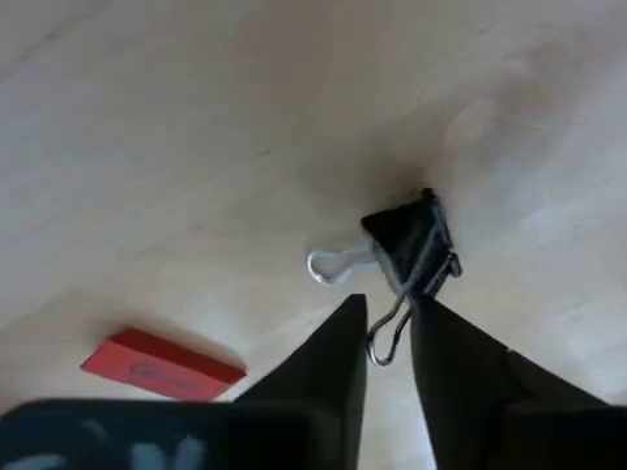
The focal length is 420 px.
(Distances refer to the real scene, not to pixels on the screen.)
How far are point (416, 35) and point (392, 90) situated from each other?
0.013 metres

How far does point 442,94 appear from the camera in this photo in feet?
0.326

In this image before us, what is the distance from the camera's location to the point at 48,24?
0.276ft

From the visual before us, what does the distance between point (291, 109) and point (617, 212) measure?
0.357 ft

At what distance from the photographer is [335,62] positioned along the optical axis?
0.092m

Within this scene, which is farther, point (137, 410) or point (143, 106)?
point (143, 106)

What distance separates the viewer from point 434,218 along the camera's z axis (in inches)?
4.46

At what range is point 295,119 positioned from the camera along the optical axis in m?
0.101

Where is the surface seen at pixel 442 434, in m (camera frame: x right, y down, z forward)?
(0.024, 0.037, 0.076)

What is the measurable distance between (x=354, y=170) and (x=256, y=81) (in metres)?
0.034

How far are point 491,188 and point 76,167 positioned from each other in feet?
0.359

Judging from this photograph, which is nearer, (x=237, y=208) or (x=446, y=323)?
(x=446, y=323)

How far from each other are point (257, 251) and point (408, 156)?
2.04 inches

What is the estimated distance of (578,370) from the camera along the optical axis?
0.645 feet

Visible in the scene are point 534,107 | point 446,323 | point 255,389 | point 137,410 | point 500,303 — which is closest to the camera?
point 137,410

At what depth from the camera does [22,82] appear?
0.298 feet

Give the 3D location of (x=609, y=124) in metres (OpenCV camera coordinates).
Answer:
(0.079, -0.030, 0.108)

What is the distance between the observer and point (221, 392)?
0.537 feet

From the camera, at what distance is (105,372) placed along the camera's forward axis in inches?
5.98

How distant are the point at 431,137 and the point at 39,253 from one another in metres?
0.112

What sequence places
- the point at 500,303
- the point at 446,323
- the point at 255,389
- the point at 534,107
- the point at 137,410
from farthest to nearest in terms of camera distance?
the point at 500,303, the point at 534,107, the point at 446,323, the point at 255,389, the point at 137,410

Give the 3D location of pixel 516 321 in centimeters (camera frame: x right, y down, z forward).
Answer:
(8.1, 3.5, 16.4)

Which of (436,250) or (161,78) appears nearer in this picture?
(161,78)
